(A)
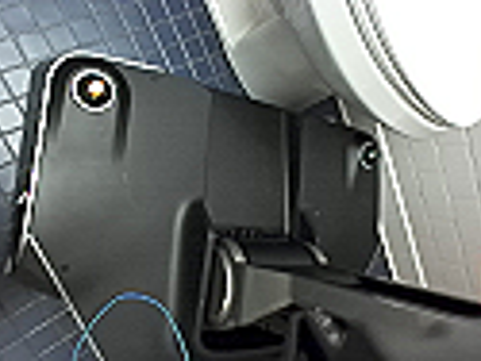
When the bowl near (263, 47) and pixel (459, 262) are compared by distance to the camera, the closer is the bowl near (263, 47).
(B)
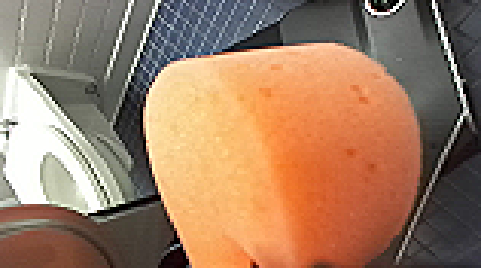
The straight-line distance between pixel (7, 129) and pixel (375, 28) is 43.7 inches.
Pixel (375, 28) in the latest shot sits 16.2 inches from the camera.
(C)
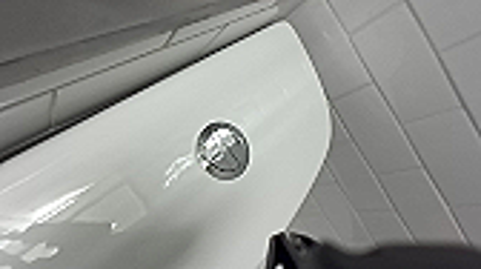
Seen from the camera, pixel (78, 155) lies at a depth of 7.2 inches.
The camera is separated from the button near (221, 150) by 9.8 inches.
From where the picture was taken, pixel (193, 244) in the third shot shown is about 8.3 inches away.
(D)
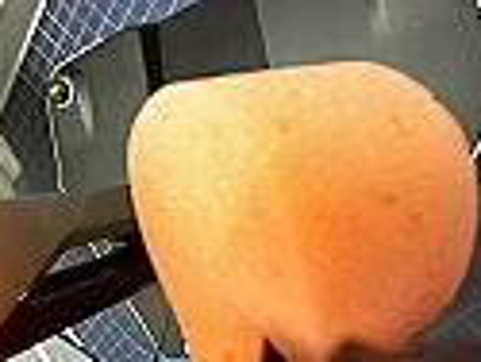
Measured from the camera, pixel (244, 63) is 18.7 inches away.
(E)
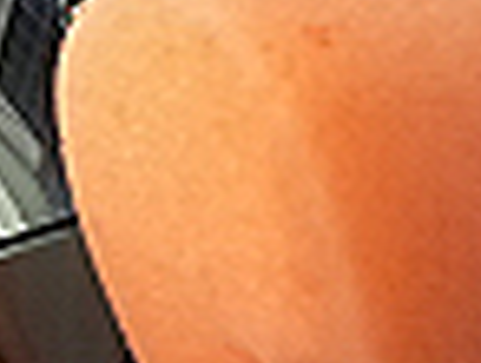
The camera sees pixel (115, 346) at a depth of 8.7 inches.
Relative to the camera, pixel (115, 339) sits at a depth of 8.7 inches.
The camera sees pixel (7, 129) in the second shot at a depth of 34.7 inches.
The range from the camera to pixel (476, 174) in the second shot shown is 22.3 inches.
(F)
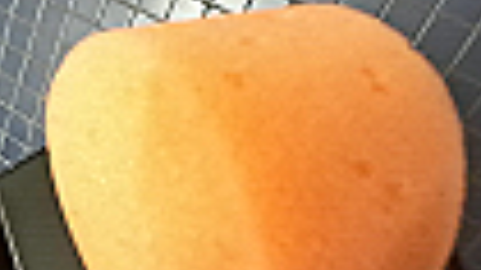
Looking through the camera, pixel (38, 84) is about 25.6 inches away.
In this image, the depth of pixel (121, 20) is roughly 23.6 inches.
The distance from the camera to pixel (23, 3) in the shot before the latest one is 44.5 inches.
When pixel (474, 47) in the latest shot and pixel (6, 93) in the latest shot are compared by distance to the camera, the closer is pixel (474, 47) in the latest shot.
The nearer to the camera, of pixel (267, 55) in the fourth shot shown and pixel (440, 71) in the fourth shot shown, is pixel (440, 71) in the fourth shot shown.
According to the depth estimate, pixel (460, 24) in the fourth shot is 13.1 inches from the camera.
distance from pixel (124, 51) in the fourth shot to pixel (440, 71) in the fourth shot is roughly 17.2 inches
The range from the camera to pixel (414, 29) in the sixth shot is 20.6 inches.
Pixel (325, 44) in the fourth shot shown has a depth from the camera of 15.4 inches.
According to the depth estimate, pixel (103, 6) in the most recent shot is 23.6 inches from the camera.
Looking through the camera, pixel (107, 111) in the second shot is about 47.6 inches away.
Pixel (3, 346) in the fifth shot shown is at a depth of 6.5 inches.
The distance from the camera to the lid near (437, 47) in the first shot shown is 19.9 inches.
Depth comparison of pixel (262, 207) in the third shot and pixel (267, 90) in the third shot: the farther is pixel (267, 90) in the third shot.
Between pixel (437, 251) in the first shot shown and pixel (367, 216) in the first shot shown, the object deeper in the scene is pixel (437, 251) in the first shot shown.
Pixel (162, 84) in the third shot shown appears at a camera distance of 9.1 inches.
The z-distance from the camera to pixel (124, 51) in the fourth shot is 20.7 inches.
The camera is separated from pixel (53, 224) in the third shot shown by 6.4 inches.
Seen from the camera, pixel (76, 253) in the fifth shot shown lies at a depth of 8.3 inches.
